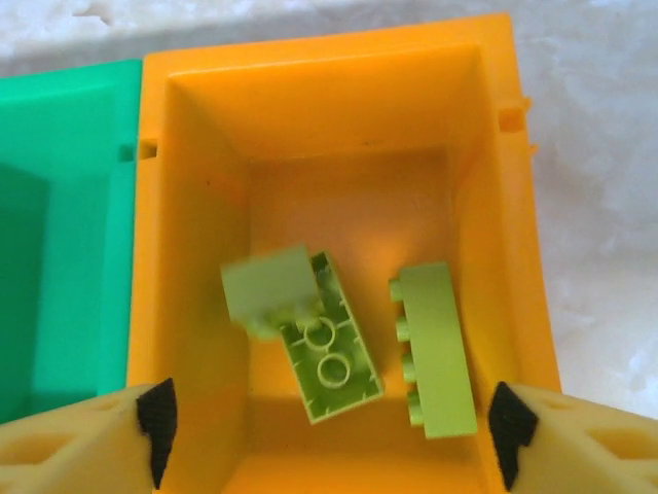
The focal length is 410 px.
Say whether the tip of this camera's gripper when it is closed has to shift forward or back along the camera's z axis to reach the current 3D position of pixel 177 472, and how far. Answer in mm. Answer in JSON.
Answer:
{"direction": "forward", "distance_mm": 32}

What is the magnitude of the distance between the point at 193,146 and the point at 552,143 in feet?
0.520

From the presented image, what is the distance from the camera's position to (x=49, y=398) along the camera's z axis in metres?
0.208

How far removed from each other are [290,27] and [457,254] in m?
0.150

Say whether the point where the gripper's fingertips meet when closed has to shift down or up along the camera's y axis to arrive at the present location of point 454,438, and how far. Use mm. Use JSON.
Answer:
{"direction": "down", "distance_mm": 45}

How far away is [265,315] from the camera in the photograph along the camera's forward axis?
0.150 metres

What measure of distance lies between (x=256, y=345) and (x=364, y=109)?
11.7cm

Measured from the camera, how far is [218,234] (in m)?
0.164

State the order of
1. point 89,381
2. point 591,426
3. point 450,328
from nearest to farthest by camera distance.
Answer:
point 591,426
point 450,328
point 89,381

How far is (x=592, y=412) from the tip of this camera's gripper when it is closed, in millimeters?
52

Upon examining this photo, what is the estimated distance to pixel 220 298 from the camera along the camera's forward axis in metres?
0.163

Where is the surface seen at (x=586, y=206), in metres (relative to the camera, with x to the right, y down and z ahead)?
(0.116, -0.020, 0.180)

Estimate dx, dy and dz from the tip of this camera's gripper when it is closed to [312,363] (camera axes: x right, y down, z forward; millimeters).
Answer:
(-8, 10, 70)

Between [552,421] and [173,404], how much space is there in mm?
79

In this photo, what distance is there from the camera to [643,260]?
0.568 feet

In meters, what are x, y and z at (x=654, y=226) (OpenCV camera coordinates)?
(0.142, -0.011, 0.174)

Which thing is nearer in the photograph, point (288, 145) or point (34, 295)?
point (288, 145)

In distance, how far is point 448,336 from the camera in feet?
0.493

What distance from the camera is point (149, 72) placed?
13.5 cm

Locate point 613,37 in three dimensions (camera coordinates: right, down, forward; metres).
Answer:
(0.134, -0.100, 0.188)

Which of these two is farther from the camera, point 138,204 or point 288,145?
point 288,145

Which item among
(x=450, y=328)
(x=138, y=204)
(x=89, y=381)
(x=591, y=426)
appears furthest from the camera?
(x=89, y=381)

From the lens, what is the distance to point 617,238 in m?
0.176

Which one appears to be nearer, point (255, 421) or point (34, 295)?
point (255, 421)

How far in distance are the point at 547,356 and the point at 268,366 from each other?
0.407 ft

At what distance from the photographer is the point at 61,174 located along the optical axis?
0.691 feet

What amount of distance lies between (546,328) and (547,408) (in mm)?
37
